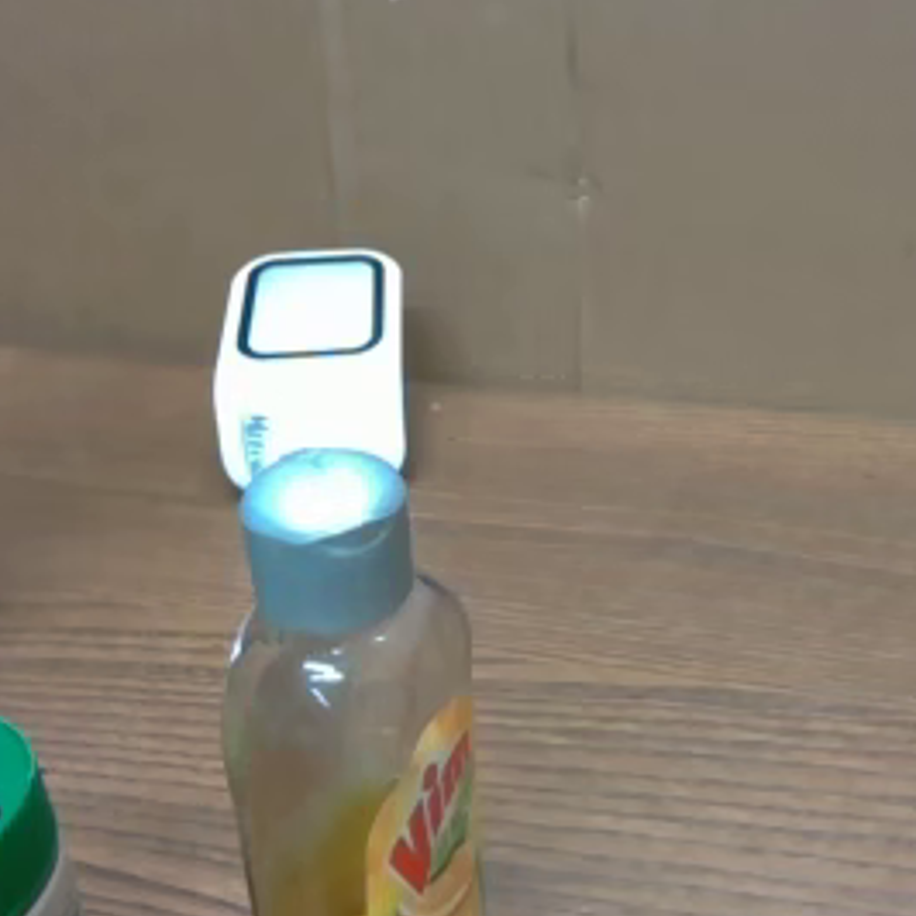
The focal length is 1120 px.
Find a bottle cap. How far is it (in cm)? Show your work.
Position in the image: (325, 497)
Edge pixels: (318, 454), (338, 631)
Size in the image = √((338 - 318)² + (631 - 454)²) = 178 px
Actual size ≈ 3.4 cm
Depth = focal length × actual size / size in the image = 1120 × 3.4 / 178 = 21.4 cm
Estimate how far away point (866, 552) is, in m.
0.492
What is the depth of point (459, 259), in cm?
64.9
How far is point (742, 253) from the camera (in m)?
0.600
